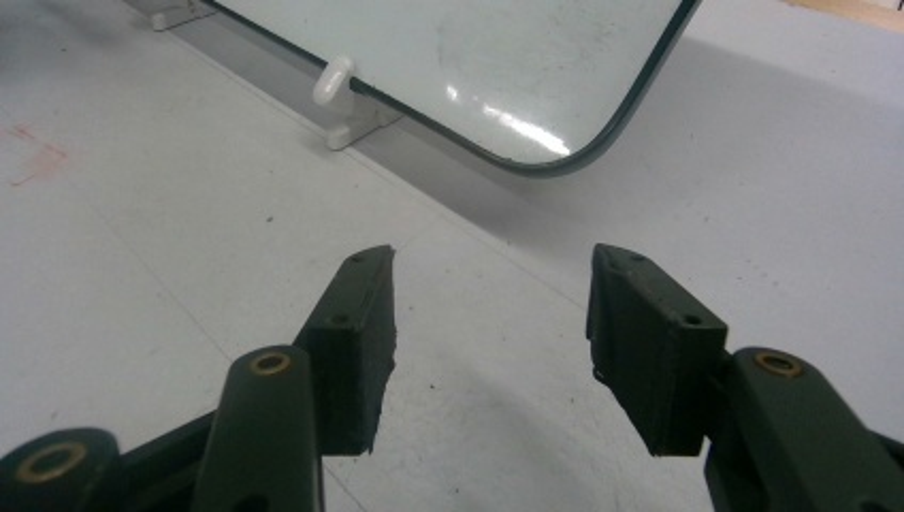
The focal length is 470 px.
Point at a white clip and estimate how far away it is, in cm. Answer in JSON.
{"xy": [365, 112], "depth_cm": 21.0}
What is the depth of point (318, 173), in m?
0.204
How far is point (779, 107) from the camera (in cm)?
23.6
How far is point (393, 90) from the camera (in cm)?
18.5
